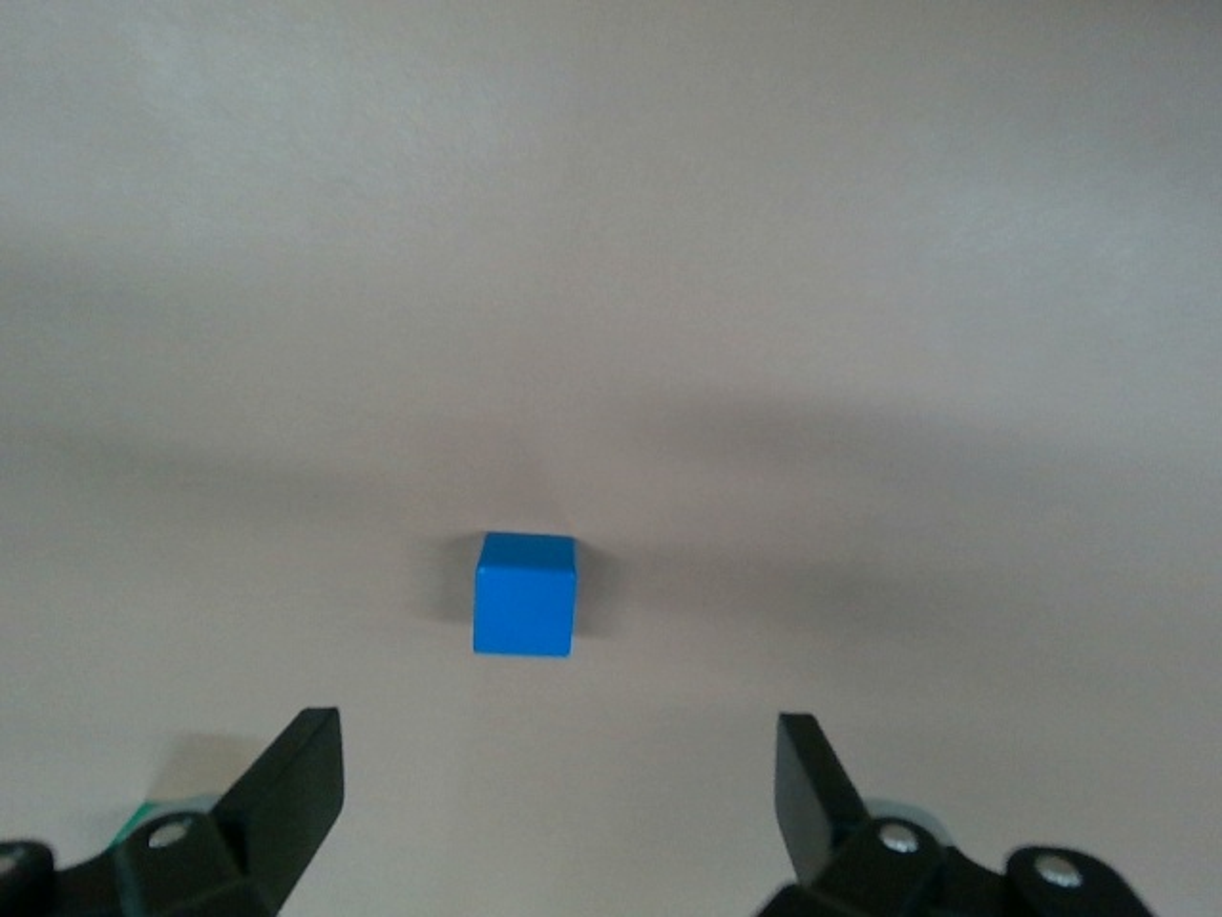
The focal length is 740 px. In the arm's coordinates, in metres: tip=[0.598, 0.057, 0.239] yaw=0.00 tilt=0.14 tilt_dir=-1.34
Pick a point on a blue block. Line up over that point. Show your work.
Blue block: pixel (527, 572)
Spot straight below the gripper: (576, 461)
Gap right in the image ≈ -0.025 m
Gap up in the image ≈ -0.046 m
Image right, in the arm's axes = (cos(yaw), sin(yaw)) = (cos(0.00), sin(0.00)) = (1.000, 0.000)
Image up, in the arm's axes = (-sin(yaw), cos(yaw)) = (0.000, 1.000)
Move = gap right × image right + gap up × image up = -0.025 × (1.000, 0.000) + (-0.046) × (0.000, 1.000) = (-0.025, -0.046) m
Goal = tip + move = (0.598, 0.057) + (-0.025, -0.046) = (0.573, 0.011) m
Distance to move = √((-0.025)² + (-0.046)²) = 0.052 m
Lined up to begin with (within 0.02 m)? 0.052 ≥ 0.02, so no
